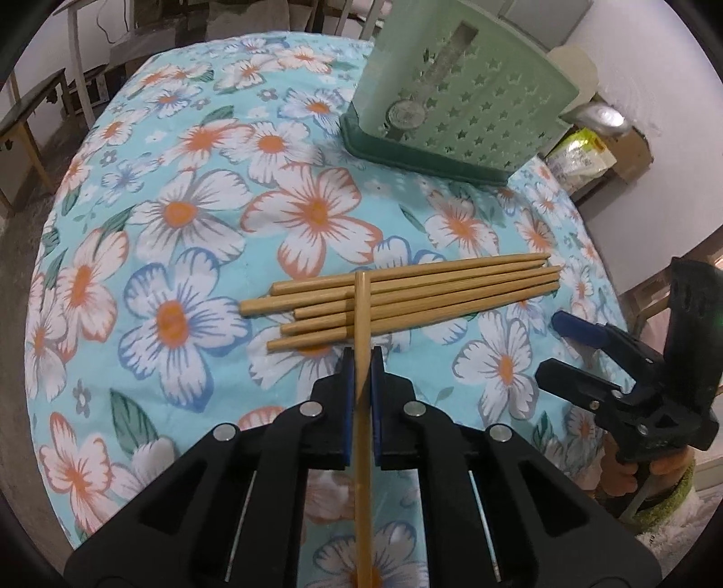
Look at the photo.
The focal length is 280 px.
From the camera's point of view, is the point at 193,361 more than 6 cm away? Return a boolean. true
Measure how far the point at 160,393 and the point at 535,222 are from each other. Around 31.8 cm.
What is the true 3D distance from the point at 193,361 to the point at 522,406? 18.4 cm or so.
